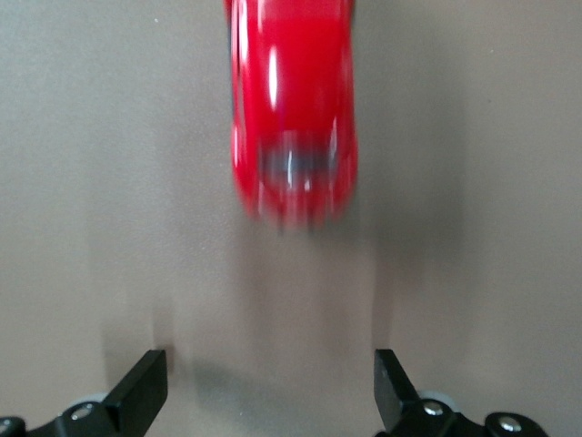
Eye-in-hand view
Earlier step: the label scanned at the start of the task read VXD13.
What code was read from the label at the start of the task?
VXD13
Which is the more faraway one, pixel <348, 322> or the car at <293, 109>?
Pixel <348, 322> is further.
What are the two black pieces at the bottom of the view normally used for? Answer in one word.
Gripping
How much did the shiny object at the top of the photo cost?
I can't tell its price from the photo.
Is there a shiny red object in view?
Yes, there is.
